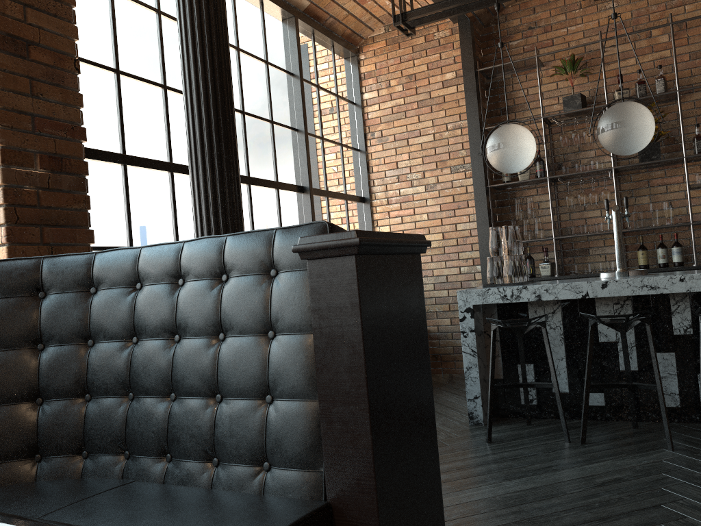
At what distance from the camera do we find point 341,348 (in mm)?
1480

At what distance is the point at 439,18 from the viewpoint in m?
4.54

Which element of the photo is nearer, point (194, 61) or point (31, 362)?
point (31, 362)

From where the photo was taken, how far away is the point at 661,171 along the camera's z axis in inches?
219

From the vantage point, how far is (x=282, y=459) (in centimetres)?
158

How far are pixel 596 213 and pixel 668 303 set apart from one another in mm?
2325

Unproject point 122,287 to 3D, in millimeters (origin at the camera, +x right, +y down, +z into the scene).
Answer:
(-741, 81, 1975)

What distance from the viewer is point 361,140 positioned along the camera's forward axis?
21.4ft

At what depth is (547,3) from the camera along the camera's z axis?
6.02 metres

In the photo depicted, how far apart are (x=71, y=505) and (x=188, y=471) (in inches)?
12.0

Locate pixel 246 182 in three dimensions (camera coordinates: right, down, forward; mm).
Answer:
(-805, -621, 4684)

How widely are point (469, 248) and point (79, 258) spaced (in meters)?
4.48

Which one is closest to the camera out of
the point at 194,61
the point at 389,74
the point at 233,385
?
the point at 233,385

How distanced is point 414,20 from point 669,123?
2.65m

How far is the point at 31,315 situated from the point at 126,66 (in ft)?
7.37

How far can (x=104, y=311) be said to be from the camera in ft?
6.46

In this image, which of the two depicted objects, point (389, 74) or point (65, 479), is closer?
point (65, 479)

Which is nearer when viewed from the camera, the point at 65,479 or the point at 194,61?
the point at 65,479

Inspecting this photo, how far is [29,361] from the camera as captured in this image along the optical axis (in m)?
1.96

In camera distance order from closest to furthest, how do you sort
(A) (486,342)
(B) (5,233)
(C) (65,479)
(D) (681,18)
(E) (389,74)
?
(C) (65,479)
(B) (5,233)
(A) (486,342)
(D) (681,18)
(E) (389,74)

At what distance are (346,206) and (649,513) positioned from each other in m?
4.22

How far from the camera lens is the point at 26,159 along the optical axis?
287 centimetres

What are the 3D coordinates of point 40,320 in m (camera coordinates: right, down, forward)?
(-1.02, 0.19, 2.00)
